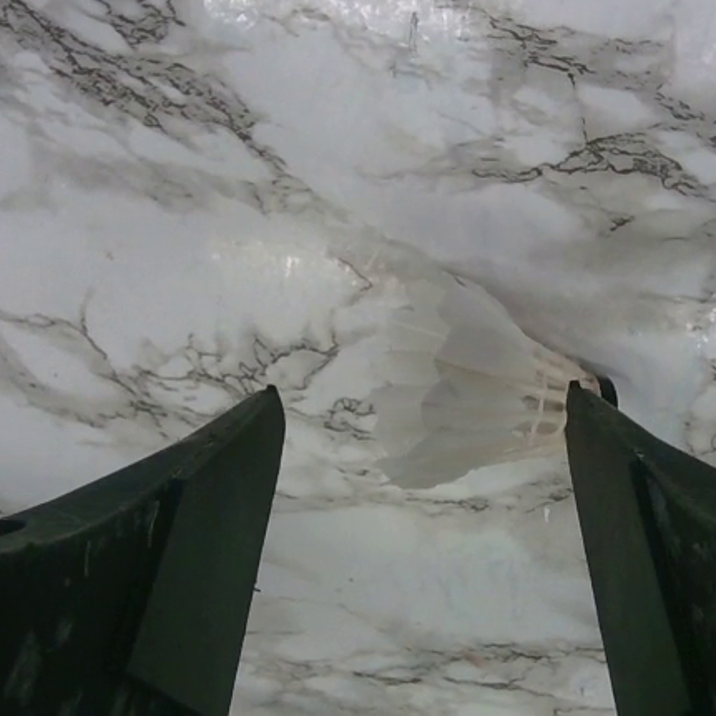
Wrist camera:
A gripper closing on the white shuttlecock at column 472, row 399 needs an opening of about 6.7 centimetres.
